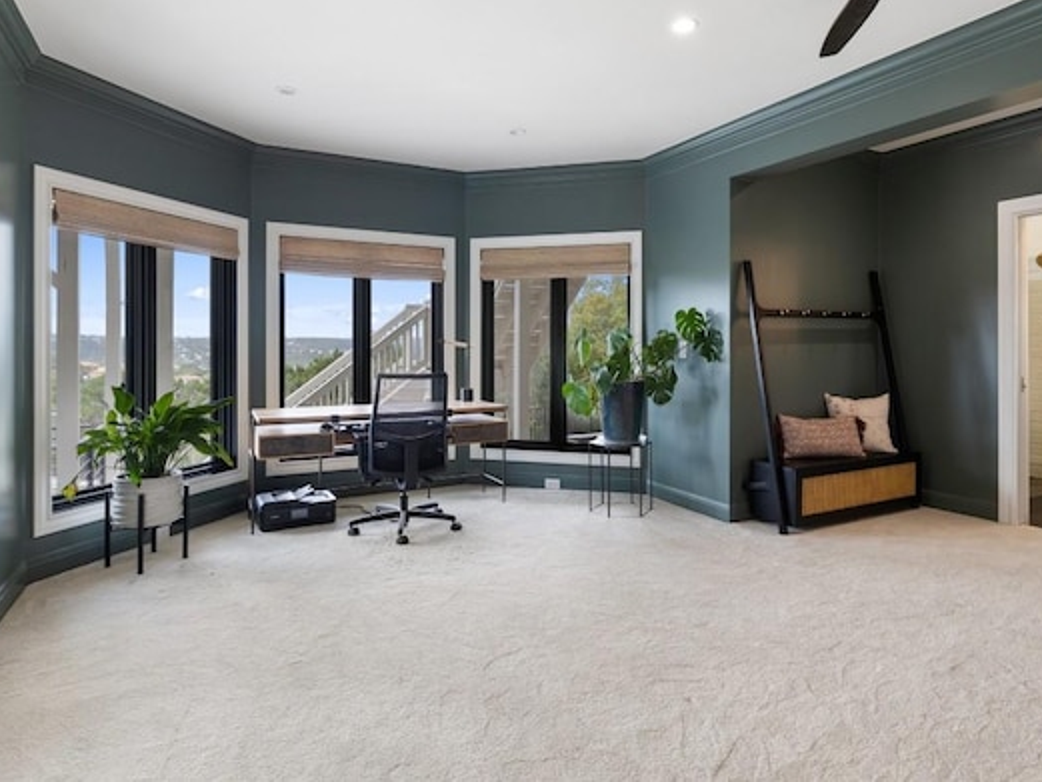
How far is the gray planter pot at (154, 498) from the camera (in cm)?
348.4
